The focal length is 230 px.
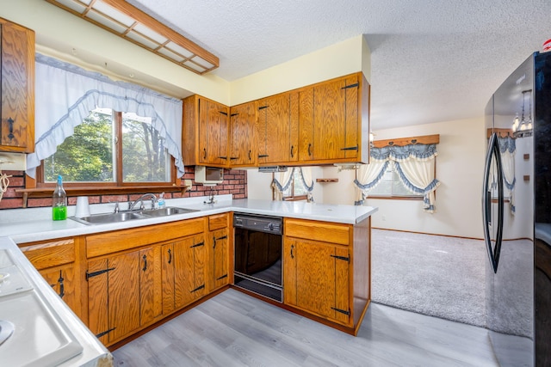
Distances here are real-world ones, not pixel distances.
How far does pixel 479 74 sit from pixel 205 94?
3.23 meters

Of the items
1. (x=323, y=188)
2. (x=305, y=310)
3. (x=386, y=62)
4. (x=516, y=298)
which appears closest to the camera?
(x=516, y=298)

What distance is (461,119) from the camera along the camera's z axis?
4.56m

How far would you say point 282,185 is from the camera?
3953mm

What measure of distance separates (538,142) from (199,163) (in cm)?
252

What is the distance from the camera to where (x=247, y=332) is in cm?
182

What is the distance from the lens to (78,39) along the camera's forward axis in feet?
5.67

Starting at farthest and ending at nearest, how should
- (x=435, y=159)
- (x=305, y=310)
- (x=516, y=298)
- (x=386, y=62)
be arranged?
(x=435, y=159), (x=386, y=62), (x=305, y=310), (x=516, y=298)

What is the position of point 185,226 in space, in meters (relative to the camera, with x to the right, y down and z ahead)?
(-0.79, 0.38, 2.04)

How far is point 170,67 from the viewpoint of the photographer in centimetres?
233

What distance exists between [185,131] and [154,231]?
4.22 feet

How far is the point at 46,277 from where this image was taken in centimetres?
133

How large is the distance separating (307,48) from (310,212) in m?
1.60

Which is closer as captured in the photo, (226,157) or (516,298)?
(516,298)

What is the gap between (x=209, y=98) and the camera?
2.74m

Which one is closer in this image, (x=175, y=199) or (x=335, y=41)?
(x=335, y=41)

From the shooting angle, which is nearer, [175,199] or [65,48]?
[65,48]

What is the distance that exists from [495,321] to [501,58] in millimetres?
2541

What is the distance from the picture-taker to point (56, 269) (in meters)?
1.37

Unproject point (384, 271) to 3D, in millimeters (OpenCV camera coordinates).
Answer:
(1416, 1142, 3012)

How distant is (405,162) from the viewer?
5.05 meters

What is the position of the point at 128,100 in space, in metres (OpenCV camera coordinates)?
(-1.39, -0.79, 2.20)

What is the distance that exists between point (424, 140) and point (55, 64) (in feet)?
18.5
